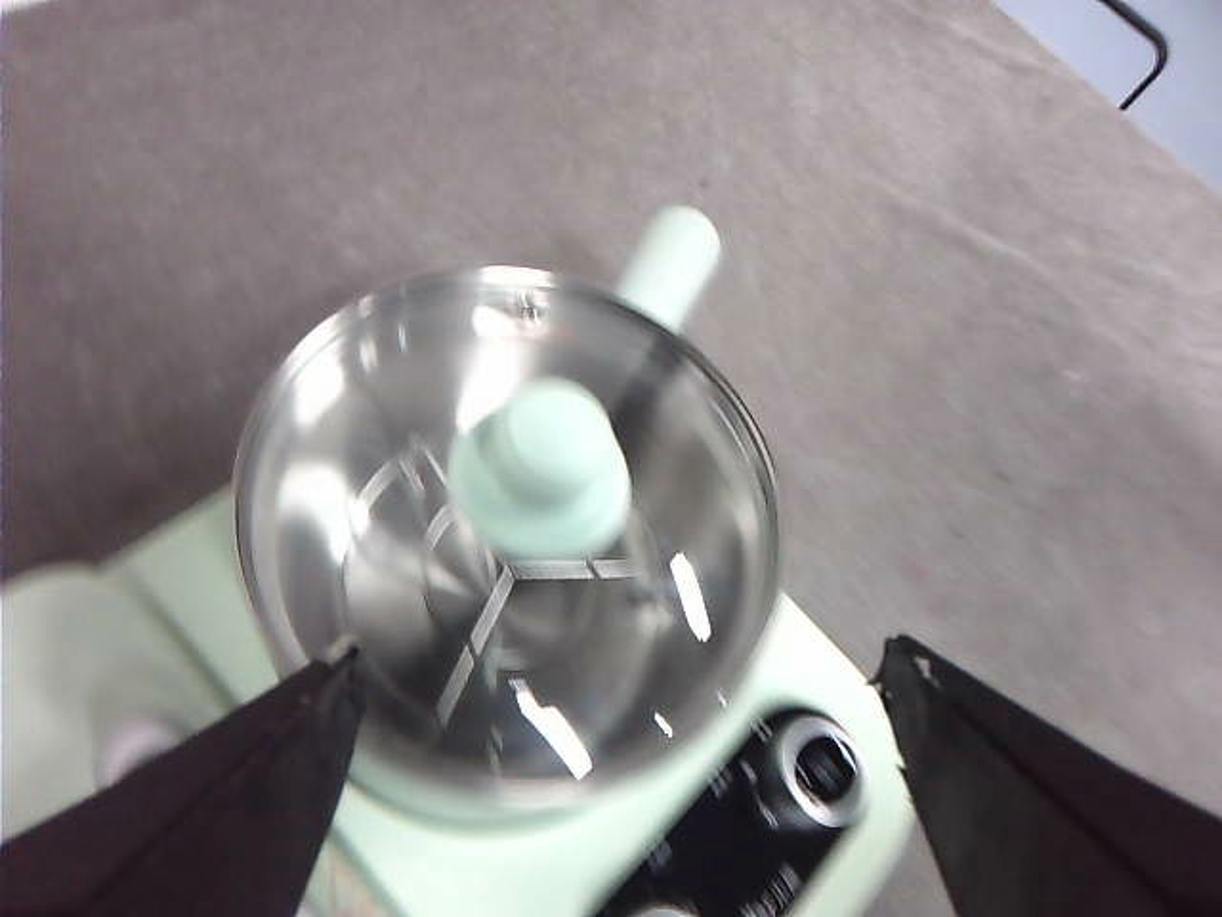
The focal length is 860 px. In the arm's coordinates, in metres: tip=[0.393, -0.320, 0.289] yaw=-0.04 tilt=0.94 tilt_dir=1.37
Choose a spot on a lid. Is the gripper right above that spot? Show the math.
Lid: pixel (337, 511)
Going straight down, the gripper lands at: (537, 813)
Offset right in the picture ≈ -0.060 m
Offset up in the picture ≈ 0.080 m
Picture right, in the arm's axes = (cos(yaw), sin(yaw)) = (cos(-0.04), sin(-0.04)) = (0.999, -0.040)
Picture up, in the arm's axes = (-sin(yaw), cos(yaw)) = (0.040, 0.999)
Move = offset right × picture right + offset up × picture up = -0.060 × (0.999, -0.040) + 0.080 × (0.040, 0.999) = (-0.057, 0.082) m
Target = tip + move = (0.393, -0.320) + (-0.057, 0.082) = (0.336, -0.238) m
Length of the move = √((-0.057)² + 0.082²) = 0.100 m
Lined up (within 0.02 m)? 0.100 ≥ 0.02, so no
